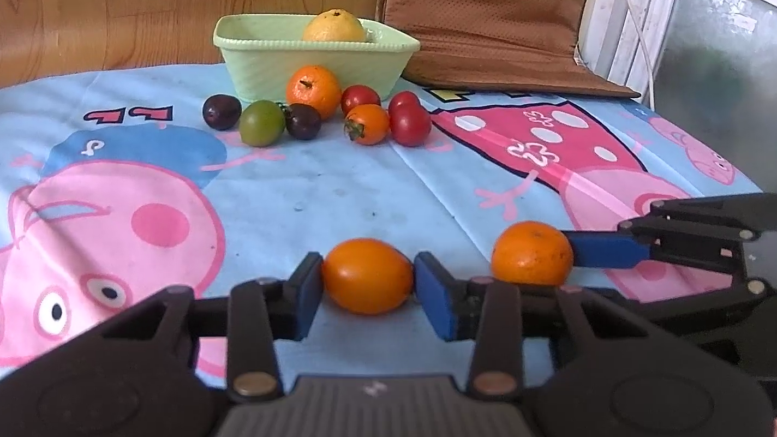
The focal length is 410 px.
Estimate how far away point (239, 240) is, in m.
0.181
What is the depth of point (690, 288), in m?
0.179
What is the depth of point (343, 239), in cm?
19.2
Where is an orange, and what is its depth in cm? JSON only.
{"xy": [365, 276], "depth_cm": 14.2}
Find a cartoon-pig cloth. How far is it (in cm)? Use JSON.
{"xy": [556, 145], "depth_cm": 31.1}
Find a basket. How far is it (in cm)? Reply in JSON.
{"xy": [262, 49], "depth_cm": 27.8}
